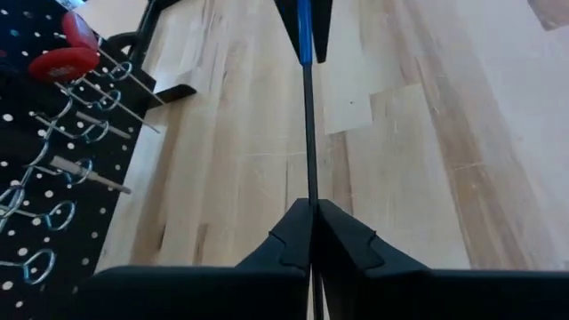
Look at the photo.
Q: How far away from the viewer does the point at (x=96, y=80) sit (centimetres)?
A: About 28.8 centimetres
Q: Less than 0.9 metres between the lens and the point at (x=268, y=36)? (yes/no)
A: Yes
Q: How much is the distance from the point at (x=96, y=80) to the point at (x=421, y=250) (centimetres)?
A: About 33.0 centimetres
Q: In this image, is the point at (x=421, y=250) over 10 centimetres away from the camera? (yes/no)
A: Yes
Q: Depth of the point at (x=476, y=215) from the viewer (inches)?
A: About 7.3 inches
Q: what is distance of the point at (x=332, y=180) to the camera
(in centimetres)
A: About 24.0 centimetres
